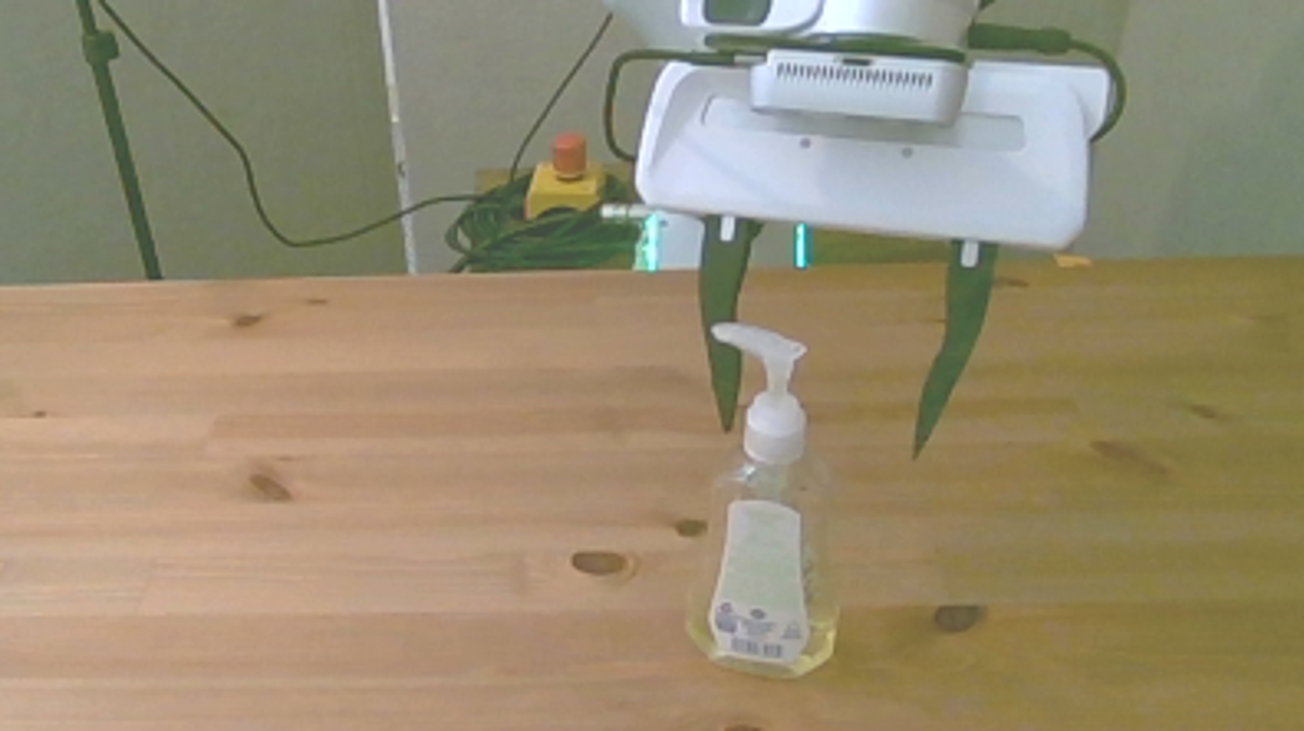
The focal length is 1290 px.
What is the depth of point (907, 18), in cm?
54.4
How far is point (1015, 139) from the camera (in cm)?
55.8
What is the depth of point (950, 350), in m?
0.57
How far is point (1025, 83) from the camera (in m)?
0.55
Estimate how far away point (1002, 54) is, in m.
0.57
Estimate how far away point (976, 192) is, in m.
0.56
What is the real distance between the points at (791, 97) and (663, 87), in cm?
5.8
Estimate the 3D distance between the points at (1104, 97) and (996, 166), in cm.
5.6
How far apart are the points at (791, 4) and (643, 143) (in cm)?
9.0
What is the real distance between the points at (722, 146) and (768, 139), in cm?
2.1
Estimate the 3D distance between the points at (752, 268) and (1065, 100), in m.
0.15
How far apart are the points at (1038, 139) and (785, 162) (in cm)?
10.7
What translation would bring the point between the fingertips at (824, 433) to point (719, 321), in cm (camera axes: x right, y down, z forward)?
-4.9, -5.2, 0.1
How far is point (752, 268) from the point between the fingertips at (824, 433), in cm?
8.4
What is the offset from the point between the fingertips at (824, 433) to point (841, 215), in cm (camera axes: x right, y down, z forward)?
0.2, -9.9, -2.3
